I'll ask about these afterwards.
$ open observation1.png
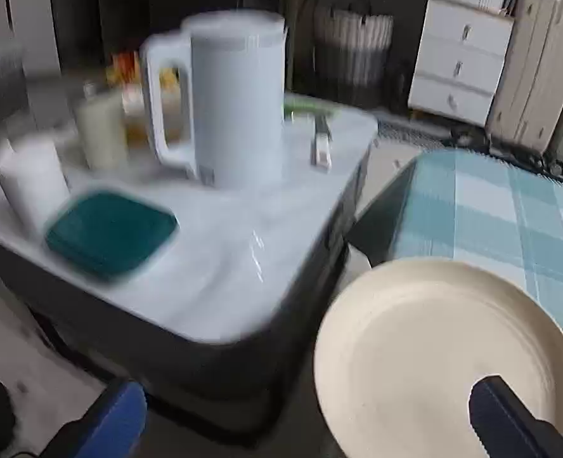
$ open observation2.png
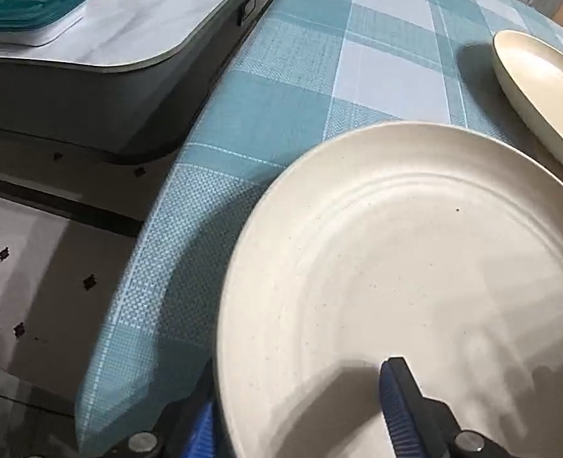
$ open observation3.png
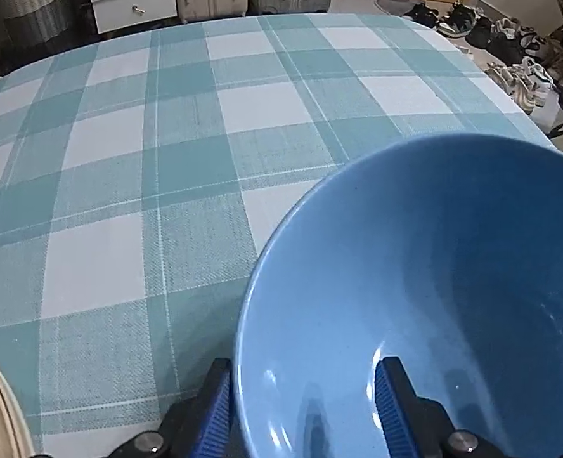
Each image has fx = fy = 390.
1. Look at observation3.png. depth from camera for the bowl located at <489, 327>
170 millimetres
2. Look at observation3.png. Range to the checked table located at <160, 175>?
302 millimetres
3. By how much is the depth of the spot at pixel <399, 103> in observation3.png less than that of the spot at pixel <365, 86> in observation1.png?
1207 millimetres
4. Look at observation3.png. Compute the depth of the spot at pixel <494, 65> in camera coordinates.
1198 millimetres
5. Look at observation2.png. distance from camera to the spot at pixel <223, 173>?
169 millimetres
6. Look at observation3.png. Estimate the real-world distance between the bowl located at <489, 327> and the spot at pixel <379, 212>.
83 millimetres
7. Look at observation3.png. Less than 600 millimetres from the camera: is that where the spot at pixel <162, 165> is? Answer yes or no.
yes
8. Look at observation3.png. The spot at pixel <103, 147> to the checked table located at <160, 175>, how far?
77 millimetres
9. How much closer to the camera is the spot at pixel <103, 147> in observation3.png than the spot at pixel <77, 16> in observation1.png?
1490 millimetres
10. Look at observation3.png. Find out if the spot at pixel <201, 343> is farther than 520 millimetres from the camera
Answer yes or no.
no
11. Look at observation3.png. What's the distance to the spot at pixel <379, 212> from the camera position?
163 millimetres
